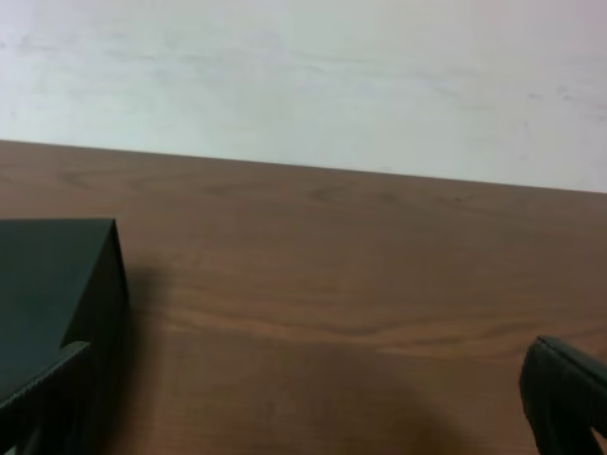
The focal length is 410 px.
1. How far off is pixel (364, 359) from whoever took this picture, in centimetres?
31.4 cm
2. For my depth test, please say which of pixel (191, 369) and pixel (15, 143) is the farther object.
pixel (15, 143)
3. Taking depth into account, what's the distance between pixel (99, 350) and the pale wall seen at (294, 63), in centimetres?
42.9 cm
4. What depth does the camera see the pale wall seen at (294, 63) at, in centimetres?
54.4 cm
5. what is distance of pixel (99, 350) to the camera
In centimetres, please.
26.0 cm
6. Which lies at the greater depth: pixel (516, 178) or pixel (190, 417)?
pixel (516, 178)
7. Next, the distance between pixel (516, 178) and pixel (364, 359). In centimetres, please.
43.9 cm
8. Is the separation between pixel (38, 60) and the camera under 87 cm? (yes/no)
yes
